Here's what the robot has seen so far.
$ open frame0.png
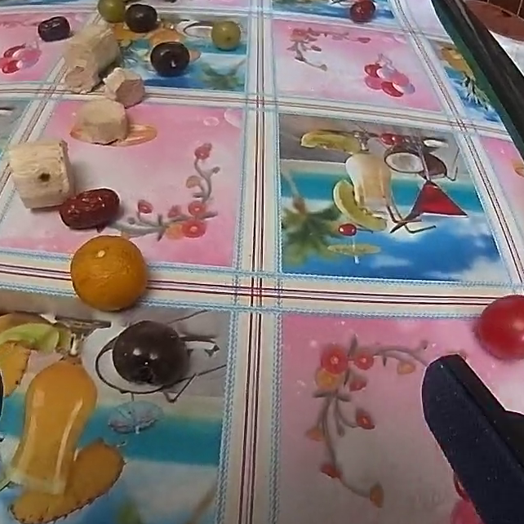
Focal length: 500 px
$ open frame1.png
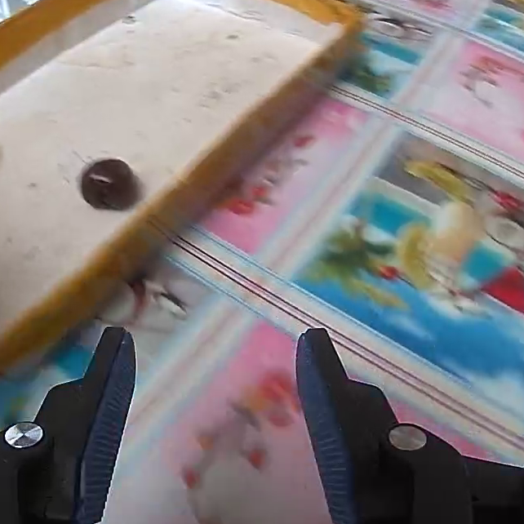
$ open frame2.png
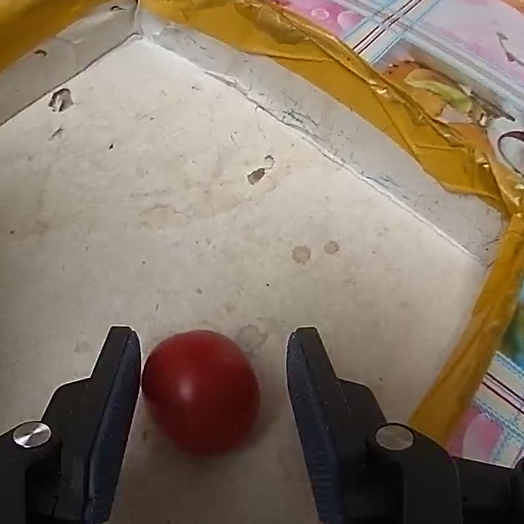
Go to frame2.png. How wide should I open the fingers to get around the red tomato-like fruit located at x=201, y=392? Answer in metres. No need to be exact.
It measures about 0.03 m.
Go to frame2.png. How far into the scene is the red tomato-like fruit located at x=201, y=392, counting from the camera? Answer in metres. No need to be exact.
0.11 m.
